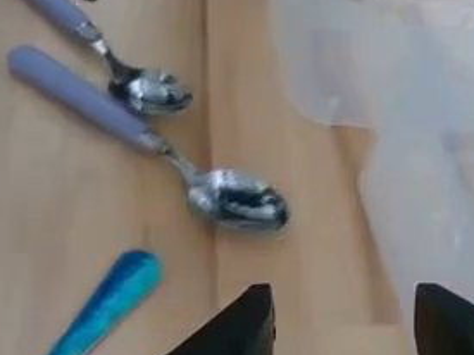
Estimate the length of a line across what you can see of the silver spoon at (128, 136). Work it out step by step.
Physical span: about 15.8 cm
Opposite edges: (9, 67), (281, 226)
Span in pixels = sqrt((281 - 9)^2 + (226 - 67)^2) = 315 px
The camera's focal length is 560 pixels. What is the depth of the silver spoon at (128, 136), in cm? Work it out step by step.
Distance = focal length * physical span / span in pixels = 560 * 15.8 / 315 = 28.1 cm
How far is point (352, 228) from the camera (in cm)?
28.3
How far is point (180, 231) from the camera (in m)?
0.257
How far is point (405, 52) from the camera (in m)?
0.365
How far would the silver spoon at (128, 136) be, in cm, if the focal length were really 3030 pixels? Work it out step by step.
Distance = focal length * physical span / span in pixels = 3030 * 15.8 / 315 = 152.0 cm
